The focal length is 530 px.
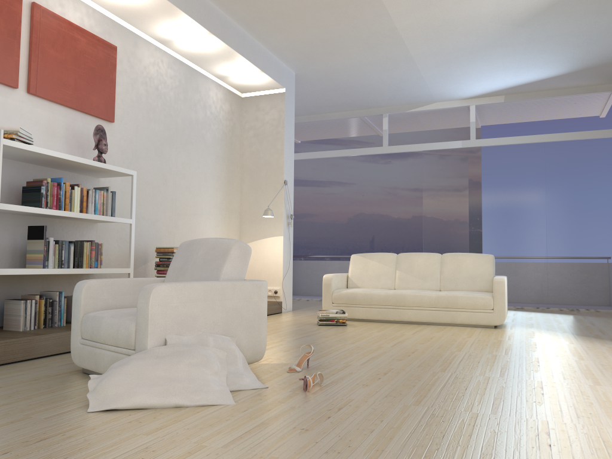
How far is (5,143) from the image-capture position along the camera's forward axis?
3.79 m

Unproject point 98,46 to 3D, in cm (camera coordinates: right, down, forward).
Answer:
(-204, -180, 521)

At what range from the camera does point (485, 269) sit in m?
6.51

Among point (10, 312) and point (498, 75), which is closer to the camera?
point (10, 312)

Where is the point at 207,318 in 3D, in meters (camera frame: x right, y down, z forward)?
(-0.56, 0.51, 3.04)

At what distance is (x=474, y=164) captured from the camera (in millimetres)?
9126

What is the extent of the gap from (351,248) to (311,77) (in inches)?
283

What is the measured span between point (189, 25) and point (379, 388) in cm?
445

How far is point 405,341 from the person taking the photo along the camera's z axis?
479cm

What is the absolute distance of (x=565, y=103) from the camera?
9.08m

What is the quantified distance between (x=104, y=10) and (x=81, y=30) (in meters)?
0.48

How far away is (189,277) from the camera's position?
3502 mm

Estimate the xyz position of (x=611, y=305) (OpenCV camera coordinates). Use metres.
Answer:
(4.72, 1.17, 8.20)

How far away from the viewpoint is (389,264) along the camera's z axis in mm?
6993

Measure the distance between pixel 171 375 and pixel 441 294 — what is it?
13.7ft

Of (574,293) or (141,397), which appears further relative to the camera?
(574,293)

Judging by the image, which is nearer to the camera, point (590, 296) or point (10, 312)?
point (10, 312)

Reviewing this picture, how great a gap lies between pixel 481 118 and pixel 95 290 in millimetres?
8558

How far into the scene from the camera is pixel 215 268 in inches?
133

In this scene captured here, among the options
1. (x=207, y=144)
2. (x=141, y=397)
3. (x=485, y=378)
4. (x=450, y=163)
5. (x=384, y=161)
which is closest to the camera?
(x=141, y=397)

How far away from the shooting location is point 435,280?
6.69 m

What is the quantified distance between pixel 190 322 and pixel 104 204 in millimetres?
2285

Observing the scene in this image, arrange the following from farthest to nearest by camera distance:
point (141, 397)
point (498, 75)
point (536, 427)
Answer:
point (498, 75)
point (141, 397)
point (536, 427)
